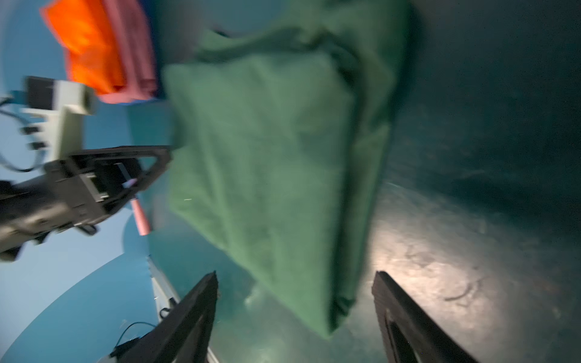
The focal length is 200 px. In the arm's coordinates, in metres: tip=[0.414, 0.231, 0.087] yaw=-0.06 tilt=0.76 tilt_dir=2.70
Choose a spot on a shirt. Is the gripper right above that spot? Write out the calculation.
Shirt: pixel (267, 158)
Spot straight below the gripper: (352, 231)
Error right in the image ≈ -0.059 m
Error up in the image ≈ 0.048 m
Image right, in the arm's axes = (cos(yaw), sin(yaw)) = (cos(-0.06), sin(-0.06)) = (0.998, -0.060)
Image up, in the arm's axes = (-sin(yaw), cos(yaw)) = (0.060, 0.998)
Move = error right · image right + error up · image up = -0.059 · (0.998, -0.060) + 0.048 · (0.060, 0.998) = (-0.056, 0.051) m
Target = tip + move = (0.414, 0.231) + (-0.056, 0.051) = (0.358, 0.282) m
Distance to move = √((-0.056)² + 0.051²) = 0.076 m
Lined up (within 0.02 m)? 0.076 ≥ 0.02, so no
